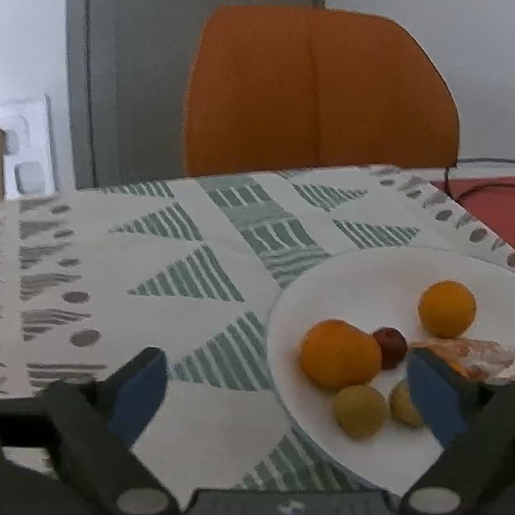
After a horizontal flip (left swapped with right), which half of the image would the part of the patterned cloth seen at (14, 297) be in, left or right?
Right.

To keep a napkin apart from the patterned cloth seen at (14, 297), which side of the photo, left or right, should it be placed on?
Right.

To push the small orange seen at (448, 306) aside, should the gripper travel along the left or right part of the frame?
Right.

